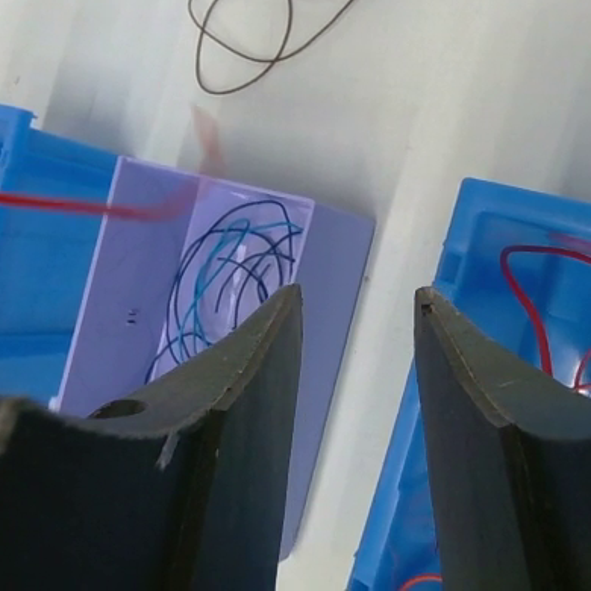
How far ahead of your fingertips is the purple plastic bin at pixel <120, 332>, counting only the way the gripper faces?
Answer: roughly 130mm
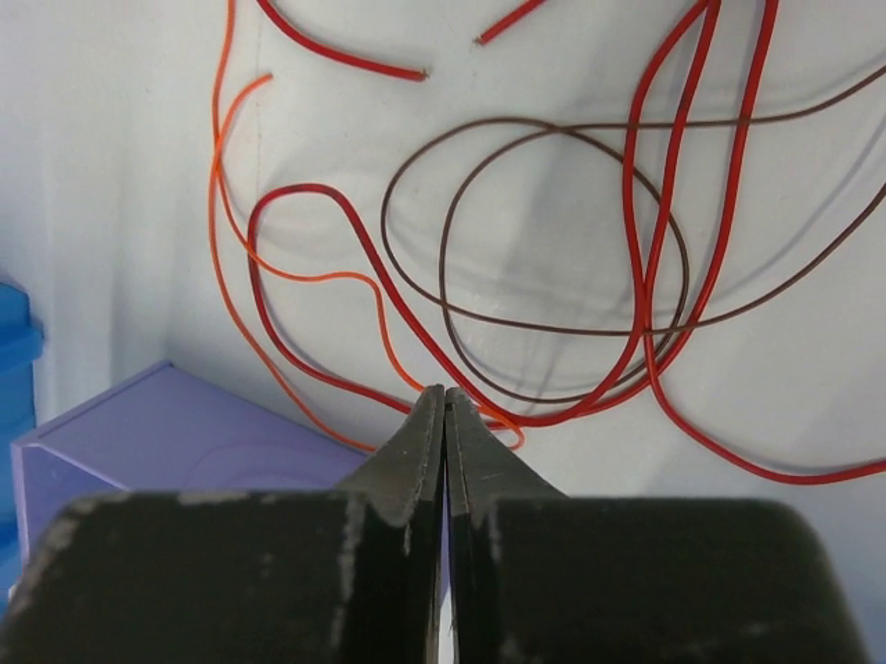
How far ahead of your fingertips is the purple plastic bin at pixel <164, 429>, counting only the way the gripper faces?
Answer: roughly 29mm
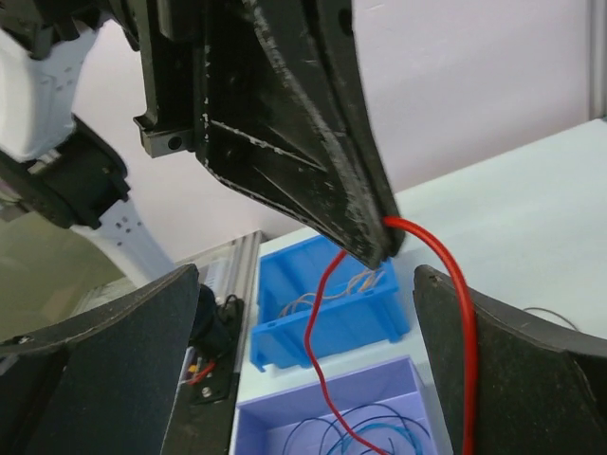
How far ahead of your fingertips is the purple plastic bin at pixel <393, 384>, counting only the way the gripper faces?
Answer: roughly 53mm
